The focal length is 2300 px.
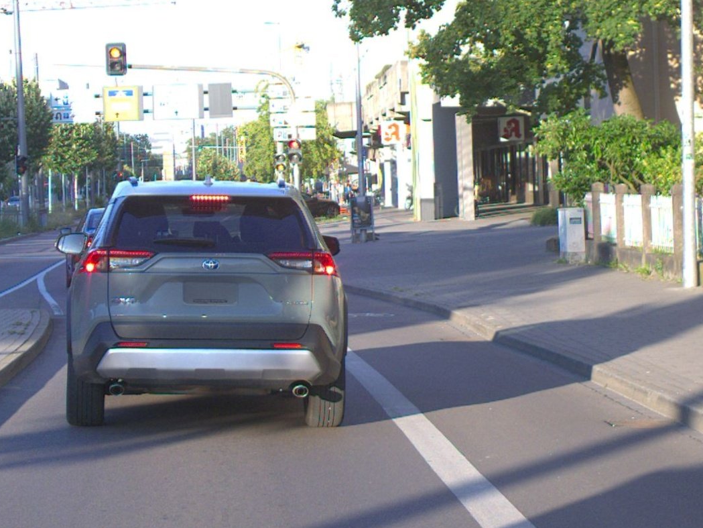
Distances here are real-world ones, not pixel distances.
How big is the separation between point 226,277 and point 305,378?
2.58 ft

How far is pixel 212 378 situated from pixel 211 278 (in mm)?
613

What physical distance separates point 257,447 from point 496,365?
7888 millimetres

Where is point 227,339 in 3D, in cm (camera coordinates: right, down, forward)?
(-76, 46, 1414)

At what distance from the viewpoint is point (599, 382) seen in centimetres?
2027

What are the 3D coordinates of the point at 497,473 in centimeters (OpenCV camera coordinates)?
(84, 119, 1327)

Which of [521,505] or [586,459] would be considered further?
[586,459]

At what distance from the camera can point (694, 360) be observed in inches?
796

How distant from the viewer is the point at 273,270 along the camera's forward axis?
14175 mm

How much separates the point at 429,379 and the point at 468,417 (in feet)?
11.4

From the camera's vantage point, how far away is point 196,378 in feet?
46.2

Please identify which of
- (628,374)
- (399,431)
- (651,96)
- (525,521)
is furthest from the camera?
(651,96)

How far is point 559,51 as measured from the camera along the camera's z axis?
141ft

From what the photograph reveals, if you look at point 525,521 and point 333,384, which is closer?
point 525,521

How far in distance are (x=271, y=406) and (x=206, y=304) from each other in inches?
30.8

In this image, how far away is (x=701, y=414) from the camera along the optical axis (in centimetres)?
1609

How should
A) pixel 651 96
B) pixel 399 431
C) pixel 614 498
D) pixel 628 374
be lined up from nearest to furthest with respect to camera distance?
pixel 614 498 → pixel 399 431 → pixel 628 374 → pixel 651 96

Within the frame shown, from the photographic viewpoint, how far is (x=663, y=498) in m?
12.2

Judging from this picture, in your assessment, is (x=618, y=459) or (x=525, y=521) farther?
(x=618, y=459)

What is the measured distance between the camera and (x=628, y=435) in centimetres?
1557

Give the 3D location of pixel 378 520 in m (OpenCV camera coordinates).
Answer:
(0.13, 1.25, 11.33)

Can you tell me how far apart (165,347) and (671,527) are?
4048 millimetres

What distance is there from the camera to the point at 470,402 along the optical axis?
18098 millimetres
